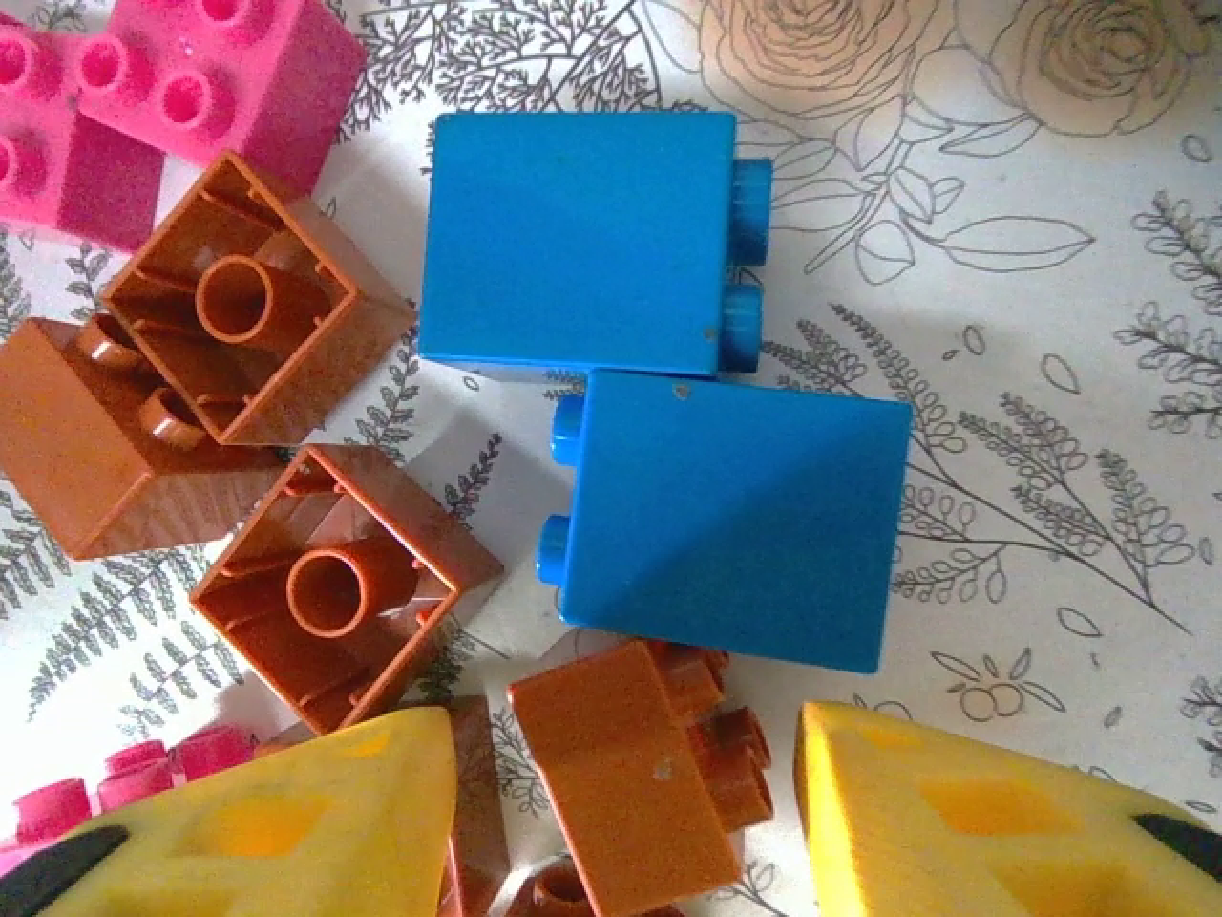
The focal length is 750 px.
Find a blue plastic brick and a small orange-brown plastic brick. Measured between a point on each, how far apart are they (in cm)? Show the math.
Blue plastic brick: at (732, 526), depth ≈ 8.8 cm
Small orange-brown plastic brick: at (252, 304), depth ≈ 11.8 cm
Difference in the image plane ≈ 7.9 cm
Depth difference = 11.8 − 8.8 = 3.0 cm
Total distance = √(difference in the image plane² + depth difference²) = √(7.9² + 3.0²) = 8.5 cm
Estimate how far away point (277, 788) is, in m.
0.071
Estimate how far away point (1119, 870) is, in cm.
5.7
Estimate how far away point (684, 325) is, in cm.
8.9
